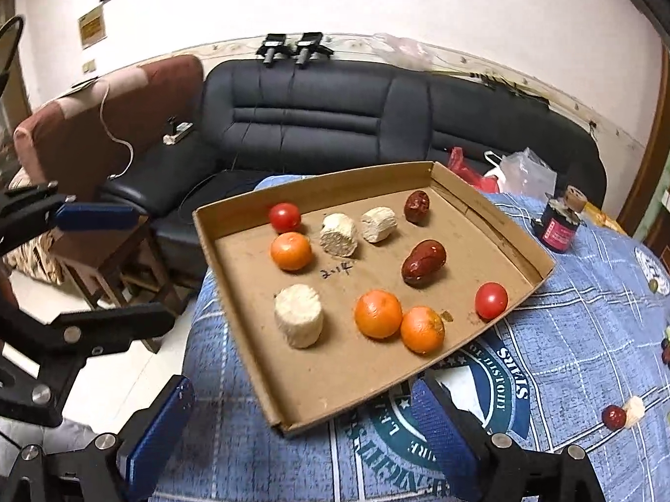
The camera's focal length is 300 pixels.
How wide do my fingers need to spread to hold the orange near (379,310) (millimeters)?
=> From the image, the width of the orange near (379,310) is estimated at 33 millimeters.
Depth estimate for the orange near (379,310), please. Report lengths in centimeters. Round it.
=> Along the camera's viewing axis, the orange near (379,310) is 20 centimeters out.
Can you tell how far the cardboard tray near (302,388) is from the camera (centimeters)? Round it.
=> From the viewpoint of this photo, the cardboard tray near (302,388) is 19 centimeters away.
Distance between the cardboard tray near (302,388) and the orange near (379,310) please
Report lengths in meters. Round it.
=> The estimated distance from the orange near (379,310) to the cardboard tray near (302,388) is 0.07 meters.
